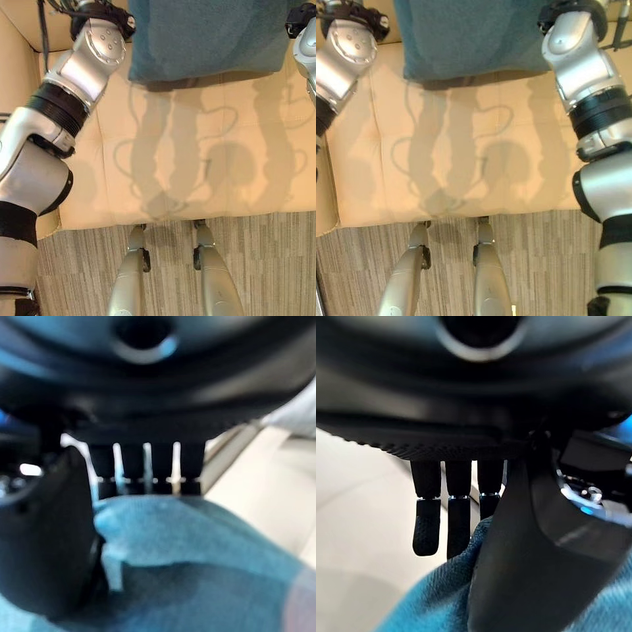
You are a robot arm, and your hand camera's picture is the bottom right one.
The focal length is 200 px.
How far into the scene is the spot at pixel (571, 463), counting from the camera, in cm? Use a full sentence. The camera is separated from the spot at pixel (571, 463) by 6.1 cm.
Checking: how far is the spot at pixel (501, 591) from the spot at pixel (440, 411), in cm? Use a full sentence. The Euclidean distance from the spot at pixel (501, 591) to the spot at pixel (440, 411) measures 7.2 cm.
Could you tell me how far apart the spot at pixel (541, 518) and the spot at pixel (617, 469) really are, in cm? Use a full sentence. The spot at pixel (541, 518) and the spot at pixel (617, 469) are 2.8 cm apart.
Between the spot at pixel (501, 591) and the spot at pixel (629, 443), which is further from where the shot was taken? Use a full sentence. Between the spot at pixel (629, 443) and the spot at pixel (501, 591), the object deeper in the scene is the spot at pixel (501, 591).
